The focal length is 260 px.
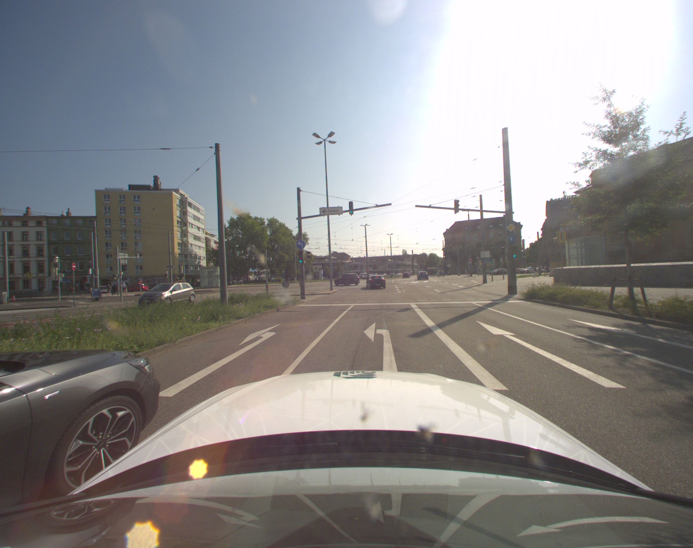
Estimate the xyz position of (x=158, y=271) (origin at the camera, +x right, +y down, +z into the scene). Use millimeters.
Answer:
(-44896, -108, 60326)

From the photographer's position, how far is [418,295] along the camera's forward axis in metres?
18.3

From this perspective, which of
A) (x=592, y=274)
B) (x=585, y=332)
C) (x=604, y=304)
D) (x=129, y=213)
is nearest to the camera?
(x=585, y=332)

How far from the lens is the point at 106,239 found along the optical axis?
58.8m

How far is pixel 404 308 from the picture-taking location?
11.5 m

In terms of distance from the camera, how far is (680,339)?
18.3ft

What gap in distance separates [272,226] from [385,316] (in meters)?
76.4

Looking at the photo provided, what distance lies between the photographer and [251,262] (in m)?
71.2

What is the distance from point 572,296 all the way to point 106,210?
8196 centimetres

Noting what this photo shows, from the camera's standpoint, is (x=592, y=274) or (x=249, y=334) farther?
(x=592, y=274)

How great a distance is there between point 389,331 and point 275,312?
19.3 feet

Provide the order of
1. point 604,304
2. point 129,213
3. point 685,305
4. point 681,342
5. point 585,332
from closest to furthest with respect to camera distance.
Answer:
point 681,342 < point 585,332 < point 685,305 < point 604,304 < point 129,213

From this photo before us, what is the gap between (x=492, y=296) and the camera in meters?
16.2

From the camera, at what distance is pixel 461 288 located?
24.5 meters

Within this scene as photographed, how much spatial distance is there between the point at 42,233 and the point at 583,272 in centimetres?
9311

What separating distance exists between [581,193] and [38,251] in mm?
89895

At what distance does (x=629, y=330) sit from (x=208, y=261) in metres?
75.3

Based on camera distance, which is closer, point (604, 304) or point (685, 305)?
point (685, 305)

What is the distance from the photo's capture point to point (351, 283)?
36476 millimetres

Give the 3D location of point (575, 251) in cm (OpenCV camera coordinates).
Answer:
(2321, -215, 2688)

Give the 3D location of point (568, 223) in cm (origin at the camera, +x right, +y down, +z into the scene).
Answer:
(887, -199, 1058)

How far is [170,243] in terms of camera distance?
60.9 m
